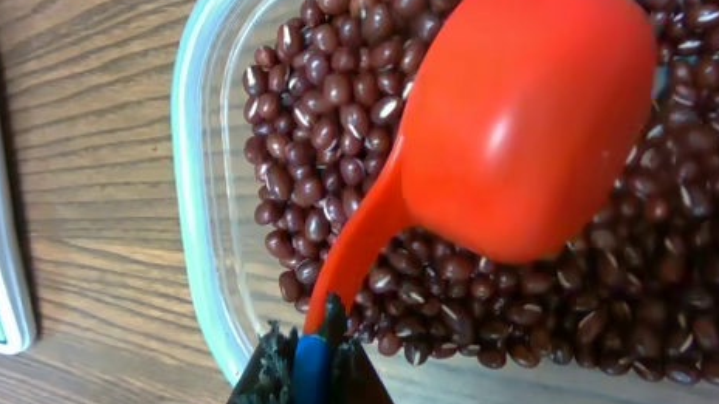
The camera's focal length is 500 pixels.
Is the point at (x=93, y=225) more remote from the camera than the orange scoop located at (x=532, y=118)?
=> yes
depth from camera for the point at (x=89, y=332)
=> 0.250 meters
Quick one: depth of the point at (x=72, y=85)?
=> 0.225 meters
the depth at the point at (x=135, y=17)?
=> 0.204 meters
